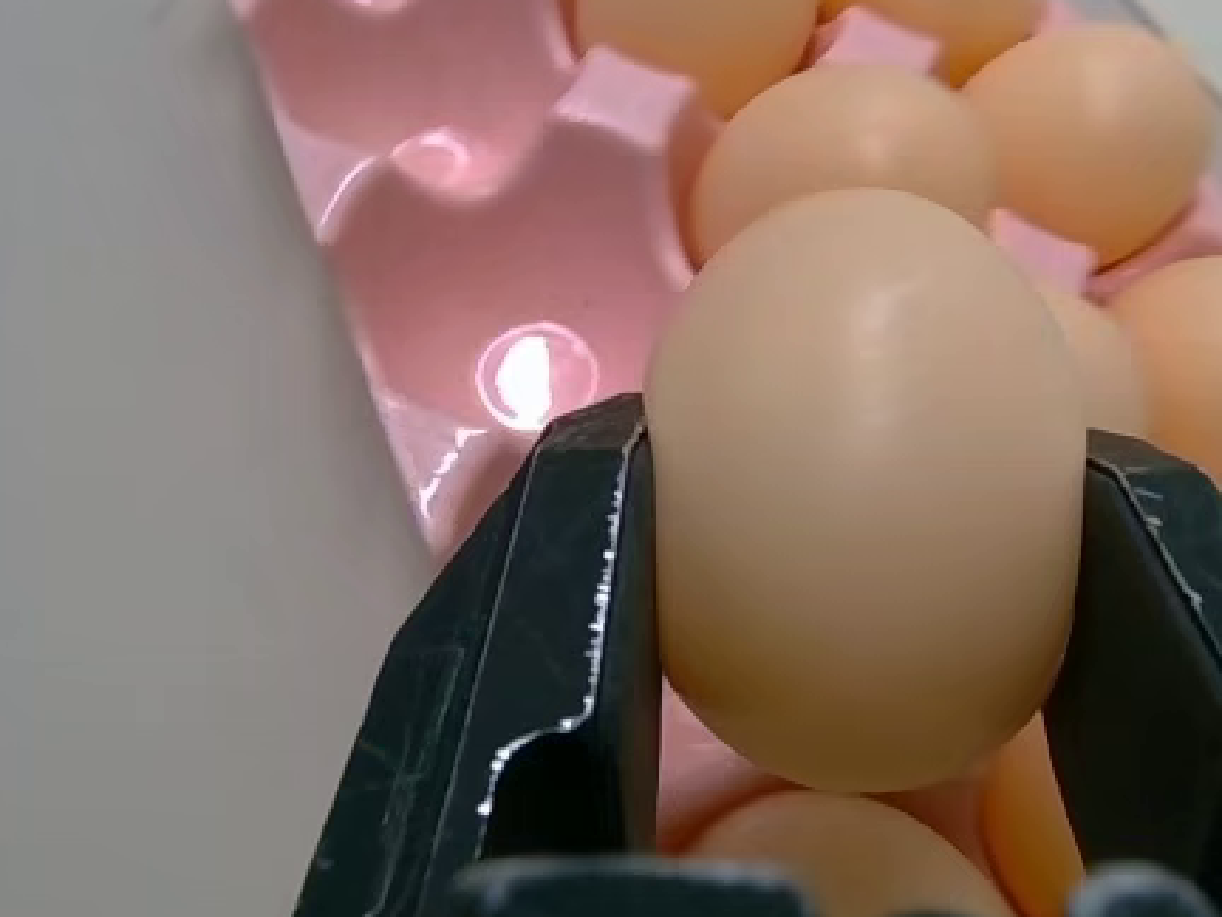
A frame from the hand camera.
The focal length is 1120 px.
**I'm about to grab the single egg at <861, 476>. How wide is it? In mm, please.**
Best guess: 31 mm.

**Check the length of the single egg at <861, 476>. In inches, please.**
It's 2 in long.

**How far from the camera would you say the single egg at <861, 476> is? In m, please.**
Looks like 0.08 m.

